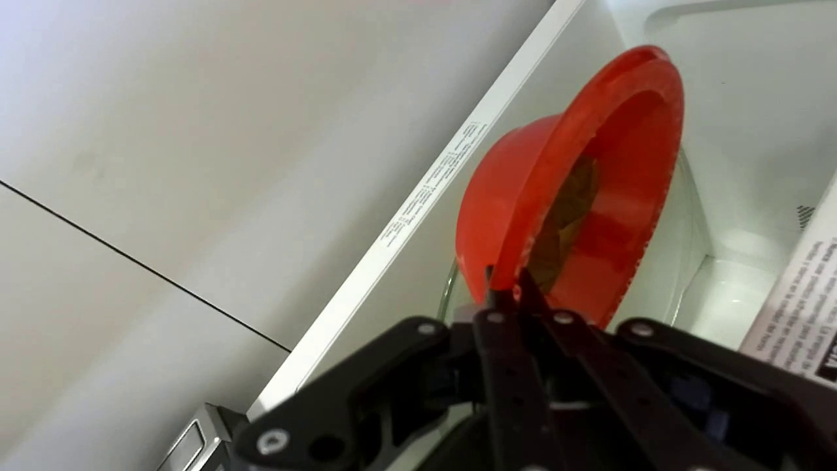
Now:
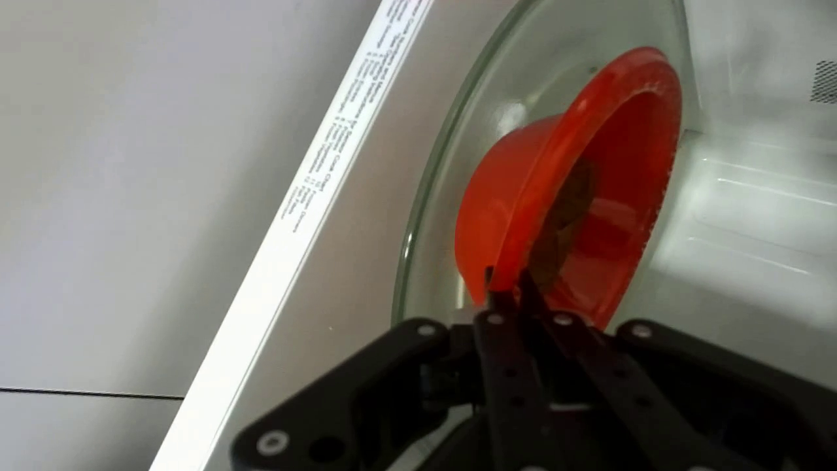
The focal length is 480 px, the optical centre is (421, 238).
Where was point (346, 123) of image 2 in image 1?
[429, 189]
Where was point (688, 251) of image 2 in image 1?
hidden
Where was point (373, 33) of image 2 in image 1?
[453, 142]
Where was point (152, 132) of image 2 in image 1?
[322, 178]
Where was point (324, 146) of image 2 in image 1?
[414, 201]
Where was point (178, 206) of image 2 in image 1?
[323, 223]
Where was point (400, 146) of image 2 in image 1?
[459, 207]
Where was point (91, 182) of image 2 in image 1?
[287, 198]
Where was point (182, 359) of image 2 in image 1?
[299, 323]
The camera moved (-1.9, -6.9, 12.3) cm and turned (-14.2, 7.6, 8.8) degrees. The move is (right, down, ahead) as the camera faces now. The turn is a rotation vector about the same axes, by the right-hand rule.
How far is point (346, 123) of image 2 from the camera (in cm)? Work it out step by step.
Same point in image 1: (429, 189)
Lens distortion: small
With the camera's turn undone = (429, 189) rotated by (14.2, -7.6, -8.8) degrees = (346, 67)
Disparity in y = 67 - 123 = -56 px
Pixels from centre = 67 - 238 = -171 px
Depth = (focal length * move down - pixels from centre * move ahead) / disparity = (480 * (-6.9) - (-171) * 12.3) / (-56) = (-3312 - (-2103.3)) / (-56) = -1208.7 / (-56) = 21.6 cm
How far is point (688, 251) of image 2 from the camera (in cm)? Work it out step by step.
Same point in image 1: hidden, so can't triangulate
Estimated depth: about 53.5 cm
